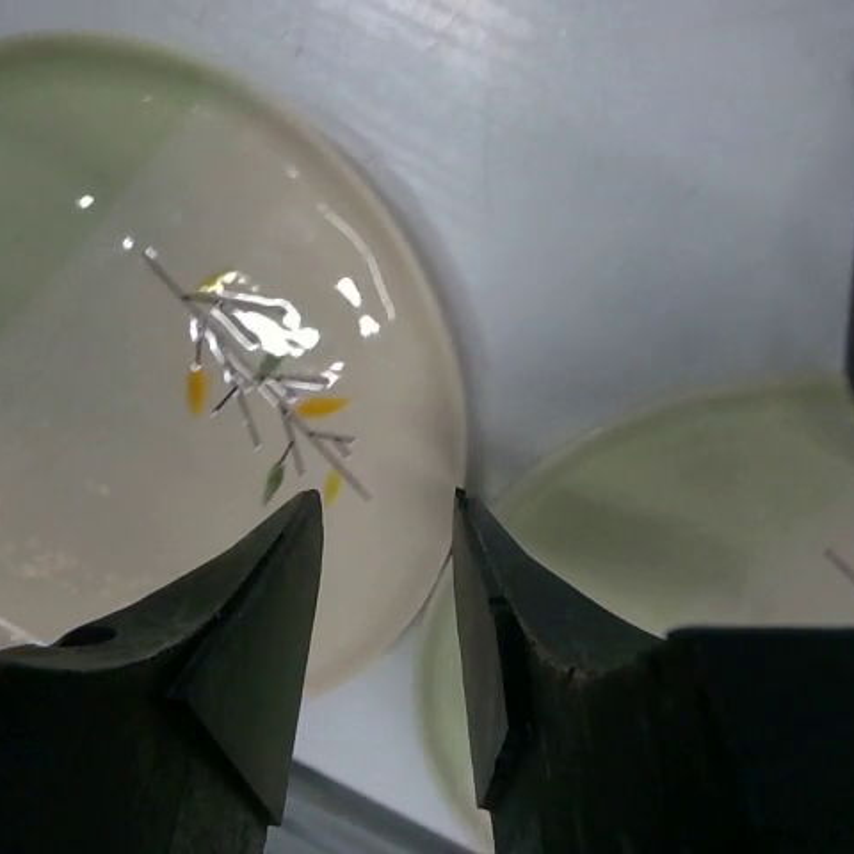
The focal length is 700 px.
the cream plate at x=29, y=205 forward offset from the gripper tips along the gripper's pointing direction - 0.093 m.
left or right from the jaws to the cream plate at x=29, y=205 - Left.
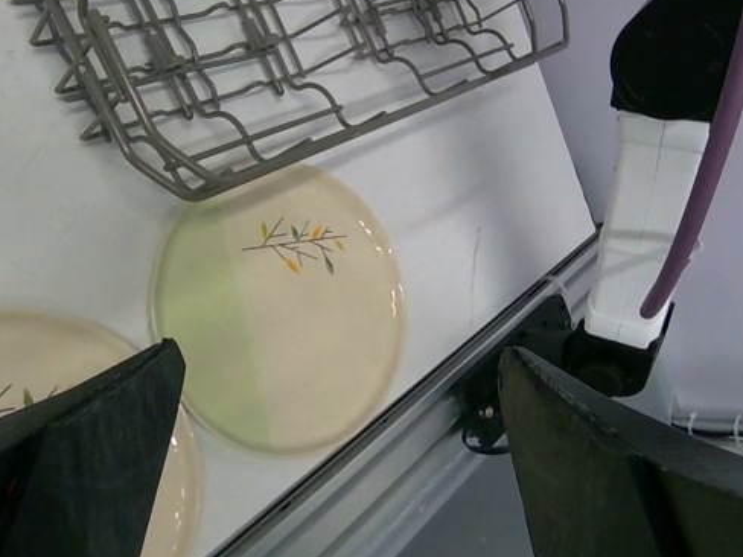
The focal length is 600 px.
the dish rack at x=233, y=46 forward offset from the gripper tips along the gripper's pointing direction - 0.318 m.
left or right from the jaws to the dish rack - Left.
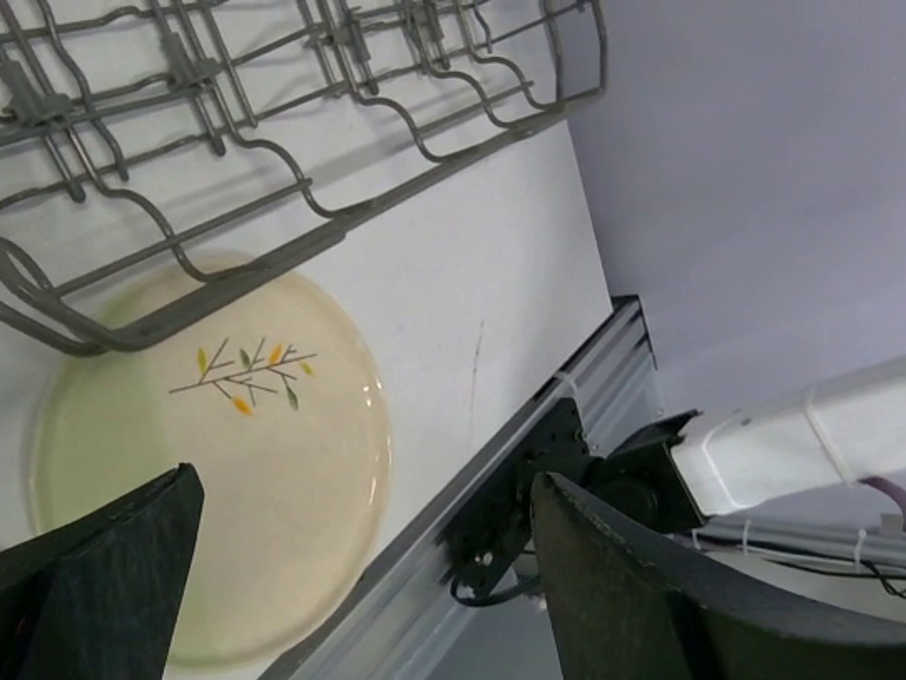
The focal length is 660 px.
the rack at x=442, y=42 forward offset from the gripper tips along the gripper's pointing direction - 0.405 m.
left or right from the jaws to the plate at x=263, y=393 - Left.
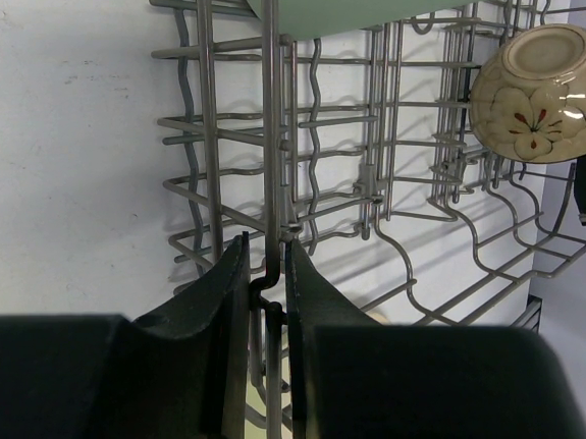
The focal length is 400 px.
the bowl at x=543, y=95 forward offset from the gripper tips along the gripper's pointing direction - 0.156 m.
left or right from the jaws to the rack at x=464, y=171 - Right.
